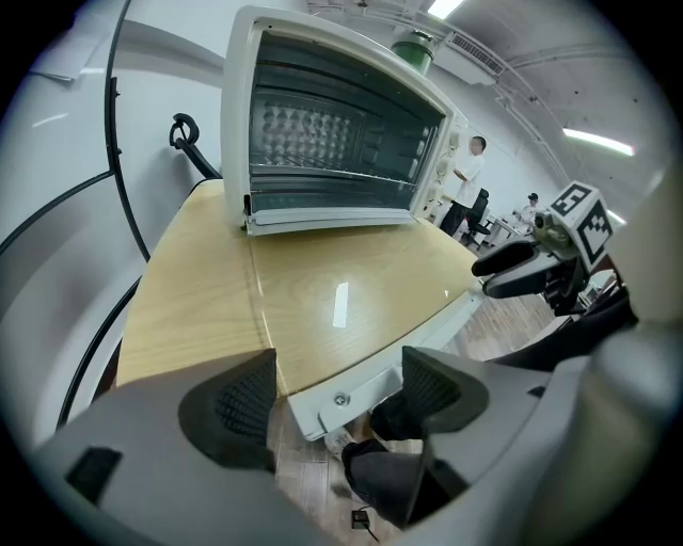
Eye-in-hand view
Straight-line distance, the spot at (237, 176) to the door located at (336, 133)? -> roughly 352 mm
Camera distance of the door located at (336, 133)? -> roughly 355 mm
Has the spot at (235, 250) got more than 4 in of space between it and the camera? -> yes
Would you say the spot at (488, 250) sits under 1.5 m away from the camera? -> no
